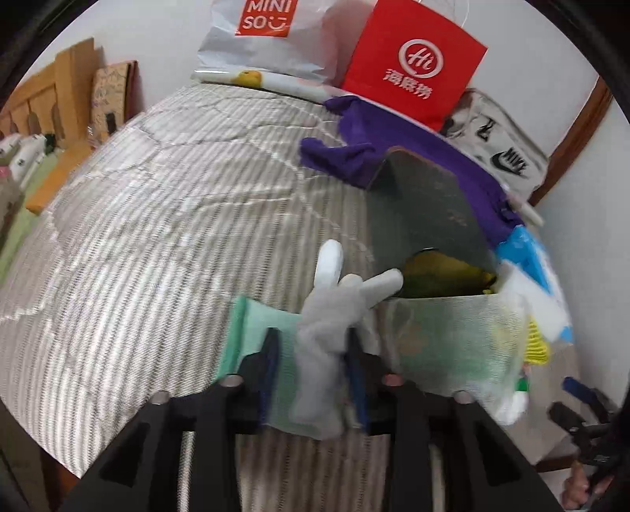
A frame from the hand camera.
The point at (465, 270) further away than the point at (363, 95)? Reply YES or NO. NO.
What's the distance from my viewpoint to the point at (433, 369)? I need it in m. 0.121 metres.
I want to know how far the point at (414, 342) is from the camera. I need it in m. 0.132 metres.
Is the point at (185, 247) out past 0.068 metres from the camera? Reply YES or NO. YES.
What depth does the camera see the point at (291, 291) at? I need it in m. 0.153 metres.
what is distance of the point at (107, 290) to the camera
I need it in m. 0.114 metres.
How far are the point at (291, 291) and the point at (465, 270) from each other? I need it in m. 0.113 metres.
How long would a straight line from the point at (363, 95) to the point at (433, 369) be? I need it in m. 0.473 metres.
